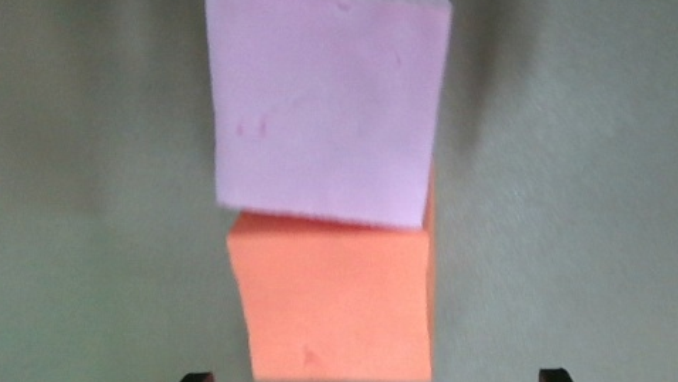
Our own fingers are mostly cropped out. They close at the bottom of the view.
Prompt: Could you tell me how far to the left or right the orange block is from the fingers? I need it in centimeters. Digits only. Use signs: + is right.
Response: -1.4

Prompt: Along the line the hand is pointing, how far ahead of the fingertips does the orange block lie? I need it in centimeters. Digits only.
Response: 1.3

